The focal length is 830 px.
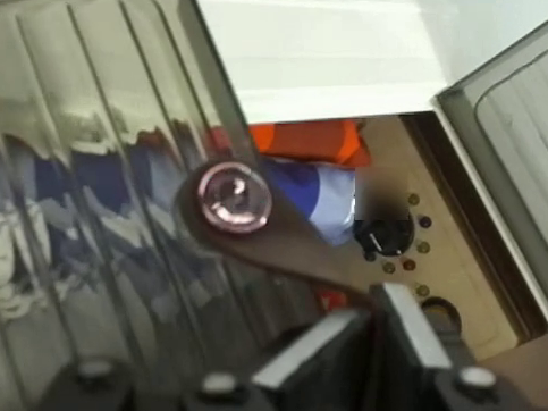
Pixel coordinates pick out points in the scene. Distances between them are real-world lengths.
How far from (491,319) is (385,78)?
117 millimetres

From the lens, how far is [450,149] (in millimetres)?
374

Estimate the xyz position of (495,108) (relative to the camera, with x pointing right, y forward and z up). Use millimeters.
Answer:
(93, 364, 41)

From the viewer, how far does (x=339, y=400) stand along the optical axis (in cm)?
12.3

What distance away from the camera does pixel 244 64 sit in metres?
0.305

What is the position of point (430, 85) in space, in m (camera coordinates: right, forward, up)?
(0.067, 0.369, 0.051)

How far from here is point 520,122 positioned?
35.9cm

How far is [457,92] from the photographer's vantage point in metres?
0.372

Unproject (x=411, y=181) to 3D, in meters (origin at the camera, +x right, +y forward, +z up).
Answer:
(0.062, 0.389, 0.011)

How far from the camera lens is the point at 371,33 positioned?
35.9cm

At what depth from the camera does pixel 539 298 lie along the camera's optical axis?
350 mm

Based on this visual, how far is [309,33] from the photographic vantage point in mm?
335

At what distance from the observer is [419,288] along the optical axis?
396 millimetres
